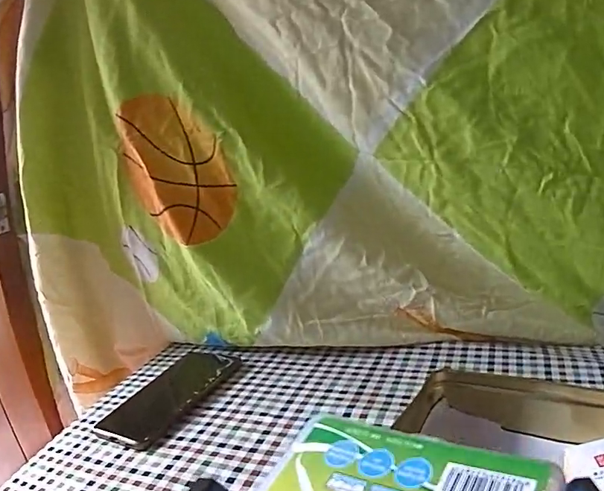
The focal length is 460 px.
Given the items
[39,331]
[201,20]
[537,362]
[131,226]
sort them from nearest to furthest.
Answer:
[537,362]
[201,20]
[131,226]
[39,331]

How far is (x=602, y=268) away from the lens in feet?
1.161

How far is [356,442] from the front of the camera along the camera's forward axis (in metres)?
0.109

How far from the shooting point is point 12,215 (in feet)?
1.729

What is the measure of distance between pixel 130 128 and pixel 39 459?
1.064ft

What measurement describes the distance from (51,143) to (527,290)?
549 millimetres

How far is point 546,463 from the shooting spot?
87 millimetres

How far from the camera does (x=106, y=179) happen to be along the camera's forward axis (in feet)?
1.592

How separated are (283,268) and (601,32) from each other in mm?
375

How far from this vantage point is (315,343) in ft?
1.487

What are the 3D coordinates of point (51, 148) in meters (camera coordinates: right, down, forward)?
(-0.300, -0.131, 0.480)

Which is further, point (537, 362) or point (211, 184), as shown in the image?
point (211, 184)

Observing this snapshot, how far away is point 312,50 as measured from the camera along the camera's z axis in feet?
1.288

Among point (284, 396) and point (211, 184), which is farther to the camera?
point (211, 184)

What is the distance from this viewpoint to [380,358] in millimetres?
434

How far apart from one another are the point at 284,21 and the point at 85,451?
1.348 ft

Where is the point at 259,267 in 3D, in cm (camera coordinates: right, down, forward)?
(-4.2, 2.1, 45.3)
